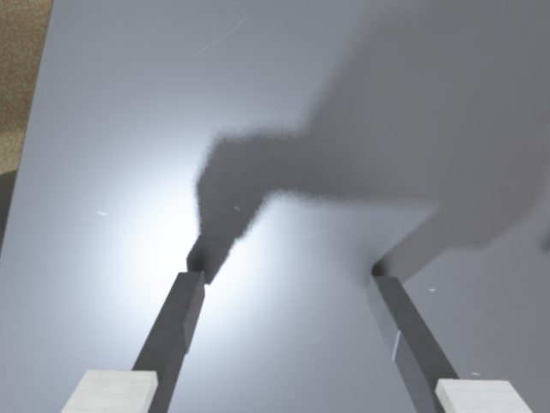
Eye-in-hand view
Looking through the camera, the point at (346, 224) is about 0.160 metres away.
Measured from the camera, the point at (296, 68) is 0.135 metres away.
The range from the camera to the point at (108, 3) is 0.127 metres.
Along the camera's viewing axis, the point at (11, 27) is 0.421 metres out.
